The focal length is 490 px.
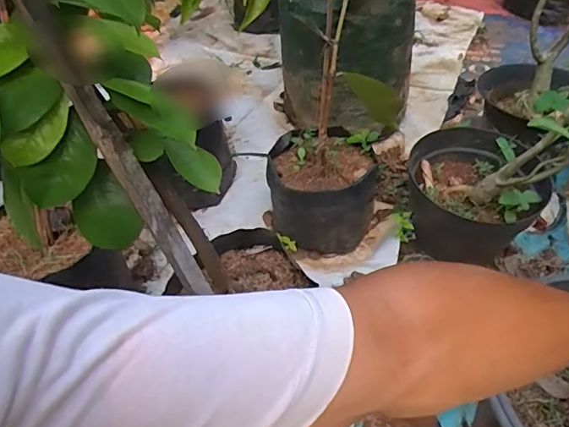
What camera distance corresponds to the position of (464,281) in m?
0.27

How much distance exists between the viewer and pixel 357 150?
84.3cm

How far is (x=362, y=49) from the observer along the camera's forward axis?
35.42 inches

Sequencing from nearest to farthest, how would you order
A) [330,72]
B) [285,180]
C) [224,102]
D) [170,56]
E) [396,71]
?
[330,72] → [285,180] → [396,71] → [224,102] → [170,56]

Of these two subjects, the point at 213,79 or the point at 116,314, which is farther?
the point at 213,79

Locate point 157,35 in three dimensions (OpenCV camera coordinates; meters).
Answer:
(-0.377, -0.537, 1.464)

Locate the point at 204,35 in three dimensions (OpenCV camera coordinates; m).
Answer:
(-0.239, -0.541, 1.465)

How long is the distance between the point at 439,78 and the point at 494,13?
459mm

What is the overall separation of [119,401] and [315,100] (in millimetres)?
908

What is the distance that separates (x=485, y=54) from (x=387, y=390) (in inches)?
53.24

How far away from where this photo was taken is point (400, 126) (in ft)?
3.71

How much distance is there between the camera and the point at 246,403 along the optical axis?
0.651 ft

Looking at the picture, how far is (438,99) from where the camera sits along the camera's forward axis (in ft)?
3.92

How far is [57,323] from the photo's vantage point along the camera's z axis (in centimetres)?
18.2

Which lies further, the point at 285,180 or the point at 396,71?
the point at 396,71

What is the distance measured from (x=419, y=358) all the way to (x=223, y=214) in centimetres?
74.2

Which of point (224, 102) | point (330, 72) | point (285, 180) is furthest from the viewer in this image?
point (224, 102)

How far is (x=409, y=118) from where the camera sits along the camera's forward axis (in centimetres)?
113.9

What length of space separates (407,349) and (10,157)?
0.853 feet

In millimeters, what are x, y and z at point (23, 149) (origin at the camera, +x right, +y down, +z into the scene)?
(-160, -41, 310)

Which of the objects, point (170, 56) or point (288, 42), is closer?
point (288, 42)

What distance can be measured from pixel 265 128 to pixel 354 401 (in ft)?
3.16

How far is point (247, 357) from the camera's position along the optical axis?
0.20 meters
